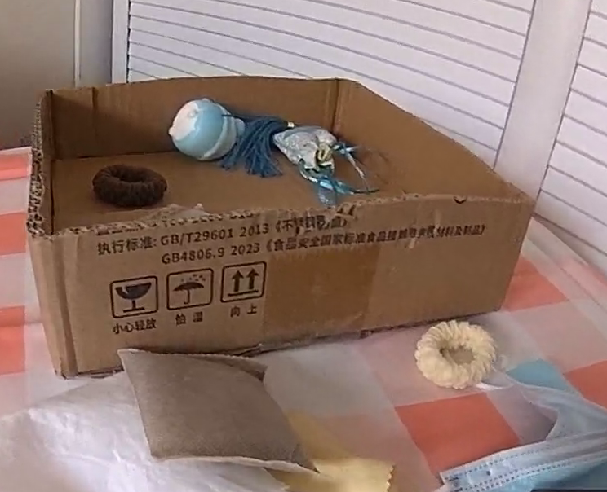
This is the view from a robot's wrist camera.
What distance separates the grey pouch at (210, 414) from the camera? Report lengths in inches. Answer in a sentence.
Measured from the camera, the grey pouch at (210, 414) is 8.1 in away.
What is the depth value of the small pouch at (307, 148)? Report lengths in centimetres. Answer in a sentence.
The z-distance from the camera to the small pouch at (307, 148) is 44.2 cm.
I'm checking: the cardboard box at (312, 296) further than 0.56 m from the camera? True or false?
False
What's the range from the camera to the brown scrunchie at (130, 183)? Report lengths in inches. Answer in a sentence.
The range from the camera to the brown scrunchie at (130, 183) is 14.3 in.
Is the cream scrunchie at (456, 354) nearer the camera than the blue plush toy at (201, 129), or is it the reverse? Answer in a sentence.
When the cream scrunchie at (456, 354) and the blue plush toy at (201, 129) are compared by distance to the camera, the closer is the cream scrunchie.
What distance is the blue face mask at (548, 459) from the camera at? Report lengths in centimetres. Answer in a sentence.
From the viewpoint of this photo, the blue face mask at (548, 459) is 21.9 cm away.
